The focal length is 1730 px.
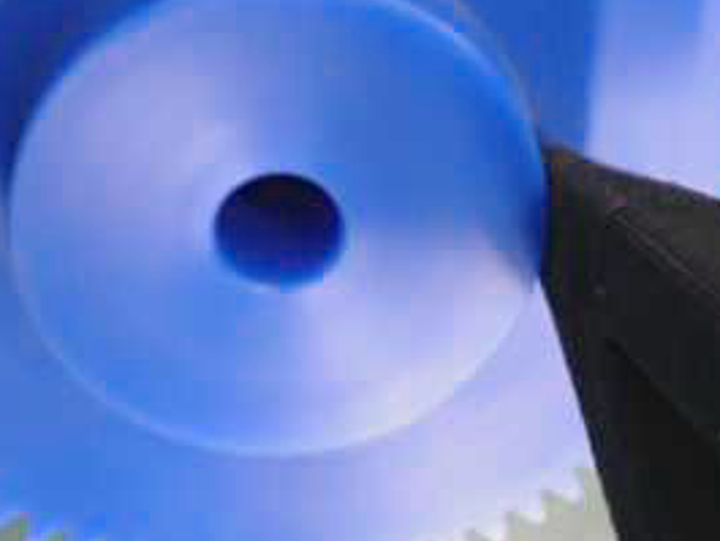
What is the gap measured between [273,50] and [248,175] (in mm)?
12

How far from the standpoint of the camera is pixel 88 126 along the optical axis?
0.514 ft

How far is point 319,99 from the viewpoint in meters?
0.16

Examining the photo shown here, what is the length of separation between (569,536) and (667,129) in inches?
2.59

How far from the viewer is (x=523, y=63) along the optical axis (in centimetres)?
16.6

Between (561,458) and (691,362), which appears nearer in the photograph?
(691,362)

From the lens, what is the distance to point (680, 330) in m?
0.13

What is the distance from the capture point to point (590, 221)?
0.15 metres

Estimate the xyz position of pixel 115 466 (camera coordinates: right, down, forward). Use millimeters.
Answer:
(-26, 21, 183)

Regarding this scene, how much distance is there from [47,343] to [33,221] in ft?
0.06

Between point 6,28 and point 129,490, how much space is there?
0.173 feet

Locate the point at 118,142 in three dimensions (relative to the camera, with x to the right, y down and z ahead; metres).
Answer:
(-0.022, -0.012, 0.158)

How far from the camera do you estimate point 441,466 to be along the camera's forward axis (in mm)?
185

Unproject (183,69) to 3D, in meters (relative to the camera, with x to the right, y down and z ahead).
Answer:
(-0.016, -0.018, 0.155)

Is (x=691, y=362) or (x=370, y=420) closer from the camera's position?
(x=691, y=362)

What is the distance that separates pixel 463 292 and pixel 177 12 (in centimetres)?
3.9

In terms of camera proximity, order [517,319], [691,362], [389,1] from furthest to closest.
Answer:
[517,319] > [389,1] > [691,362]

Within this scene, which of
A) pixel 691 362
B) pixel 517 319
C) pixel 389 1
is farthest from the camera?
pixel 517 319

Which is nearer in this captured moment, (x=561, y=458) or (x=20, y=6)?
(x=20, y=6)

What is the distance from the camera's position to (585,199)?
147mm

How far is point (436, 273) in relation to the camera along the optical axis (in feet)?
0.54

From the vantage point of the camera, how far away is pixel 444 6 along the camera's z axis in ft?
0.52
